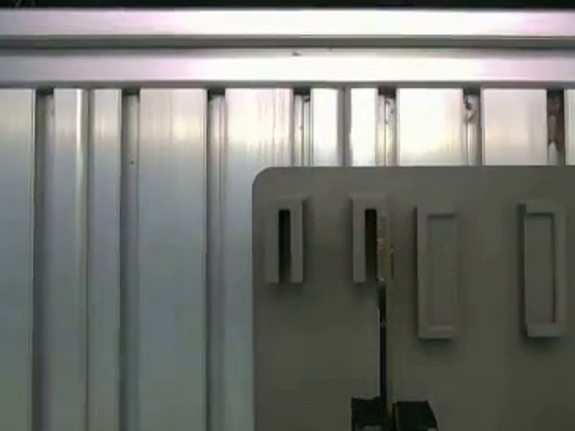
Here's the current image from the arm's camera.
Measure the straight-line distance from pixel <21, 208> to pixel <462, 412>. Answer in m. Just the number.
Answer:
0.222
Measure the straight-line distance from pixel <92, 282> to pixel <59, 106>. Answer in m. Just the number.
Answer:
0.083
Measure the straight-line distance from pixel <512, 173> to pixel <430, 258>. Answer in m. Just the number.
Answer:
0.055
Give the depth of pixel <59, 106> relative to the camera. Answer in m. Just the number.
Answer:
0.299
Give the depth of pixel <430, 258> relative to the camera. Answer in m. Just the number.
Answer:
0.268
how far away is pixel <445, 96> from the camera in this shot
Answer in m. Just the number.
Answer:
0.284
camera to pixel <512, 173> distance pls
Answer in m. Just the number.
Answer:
0.274
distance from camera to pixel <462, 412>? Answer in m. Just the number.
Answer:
0.277
